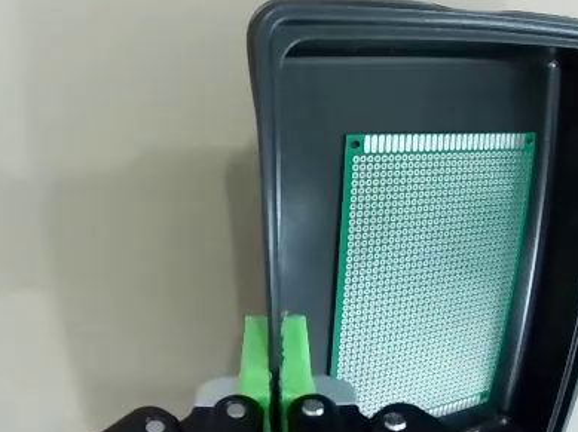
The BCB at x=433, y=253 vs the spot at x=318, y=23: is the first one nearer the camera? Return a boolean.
False
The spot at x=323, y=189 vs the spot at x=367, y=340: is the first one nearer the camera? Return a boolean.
True
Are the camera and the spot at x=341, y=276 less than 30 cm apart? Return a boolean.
True
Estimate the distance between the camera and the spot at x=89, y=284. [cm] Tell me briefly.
About 17.6 cm.
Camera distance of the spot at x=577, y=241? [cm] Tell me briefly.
The depth is 17.3 cm.
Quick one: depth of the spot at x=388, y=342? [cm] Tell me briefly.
Estimated at 18.1 cm.
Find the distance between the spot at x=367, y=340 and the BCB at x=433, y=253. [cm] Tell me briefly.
Somewhere around 3.7 cm.
